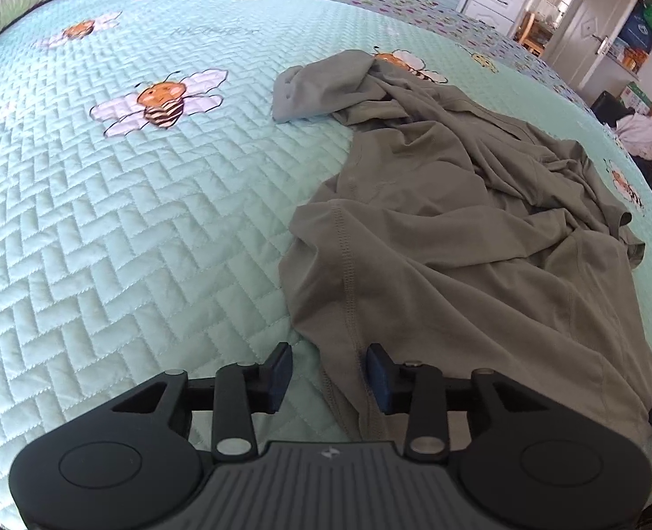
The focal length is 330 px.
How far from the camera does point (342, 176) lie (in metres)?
0.229

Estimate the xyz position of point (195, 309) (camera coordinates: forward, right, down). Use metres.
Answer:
(0.162, -0.068, 0.023)

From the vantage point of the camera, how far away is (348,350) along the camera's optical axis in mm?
148

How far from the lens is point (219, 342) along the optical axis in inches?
6.12

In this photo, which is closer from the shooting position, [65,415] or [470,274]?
[65,415]

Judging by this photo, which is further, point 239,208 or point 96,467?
point 239,208

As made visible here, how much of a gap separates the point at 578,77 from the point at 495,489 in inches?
117.94

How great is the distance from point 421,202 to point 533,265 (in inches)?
3.74

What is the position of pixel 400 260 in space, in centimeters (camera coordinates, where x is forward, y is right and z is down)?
(15.9, 3.6, -0.2)

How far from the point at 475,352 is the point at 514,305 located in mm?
57

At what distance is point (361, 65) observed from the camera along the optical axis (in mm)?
295

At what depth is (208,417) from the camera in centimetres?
13.2

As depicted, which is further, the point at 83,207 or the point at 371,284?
the point at 83,207

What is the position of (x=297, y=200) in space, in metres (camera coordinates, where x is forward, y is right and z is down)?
(0.220, -0.019, -0.044)

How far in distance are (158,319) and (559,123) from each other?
2.559 ft

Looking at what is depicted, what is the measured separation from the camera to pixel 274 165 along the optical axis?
0.236 meters

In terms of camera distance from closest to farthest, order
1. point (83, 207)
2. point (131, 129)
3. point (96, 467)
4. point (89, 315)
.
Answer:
point (96, 467)
point (89, 315)
point (83, 207)
point (131, 129)

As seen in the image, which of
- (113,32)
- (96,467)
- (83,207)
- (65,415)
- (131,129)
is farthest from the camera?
(113,32)

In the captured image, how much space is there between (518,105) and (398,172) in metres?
0.455

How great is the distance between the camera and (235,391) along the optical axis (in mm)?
82

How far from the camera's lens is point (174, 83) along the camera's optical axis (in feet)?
0.916

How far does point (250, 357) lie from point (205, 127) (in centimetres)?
19.7

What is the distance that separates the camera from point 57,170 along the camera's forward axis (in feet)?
0.625
